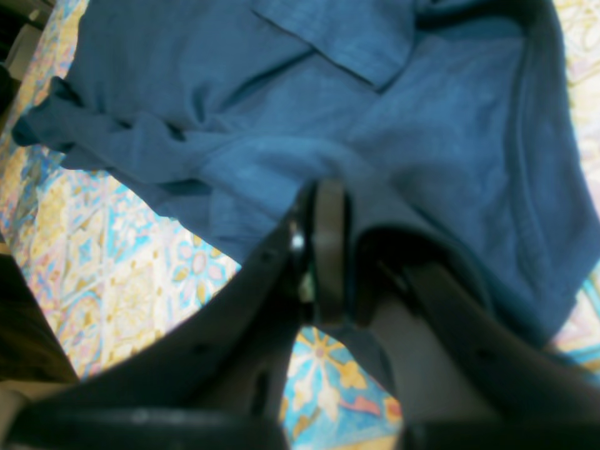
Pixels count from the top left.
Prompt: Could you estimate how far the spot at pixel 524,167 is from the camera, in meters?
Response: 0.127

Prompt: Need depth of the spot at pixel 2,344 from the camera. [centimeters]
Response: 78.8

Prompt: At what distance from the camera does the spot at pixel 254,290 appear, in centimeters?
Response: 7.5

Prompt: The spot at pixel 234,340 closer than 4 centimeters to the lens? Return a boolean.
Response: false

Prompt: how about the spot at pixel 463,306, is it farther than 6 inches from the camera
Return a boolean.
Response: false

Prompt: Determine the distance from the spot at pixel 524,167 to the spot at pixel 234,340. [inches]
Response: 5.0

